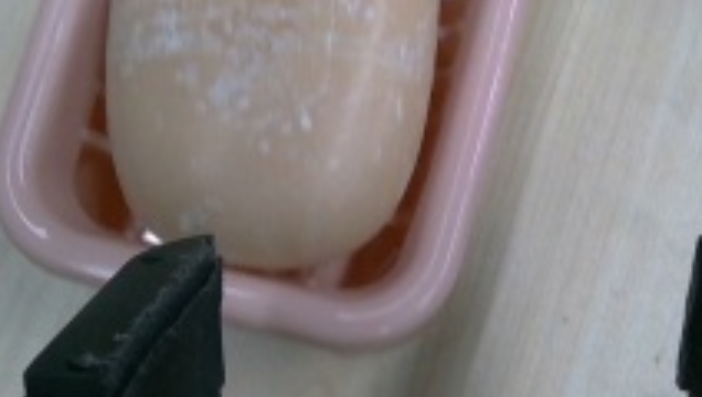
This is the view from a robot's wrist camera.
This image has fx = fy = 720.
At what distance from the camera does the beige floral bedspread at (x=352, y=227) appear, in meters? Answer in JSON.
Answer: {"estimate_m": null}
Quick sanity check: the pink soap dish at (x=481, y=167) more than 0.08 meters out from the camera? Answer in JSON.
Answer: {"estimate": true}
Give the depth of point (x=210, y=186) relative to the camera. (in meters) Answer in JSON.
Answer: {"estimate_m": 0.118}
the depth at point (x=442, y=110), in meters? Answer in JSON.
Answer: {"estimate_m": 0.132}
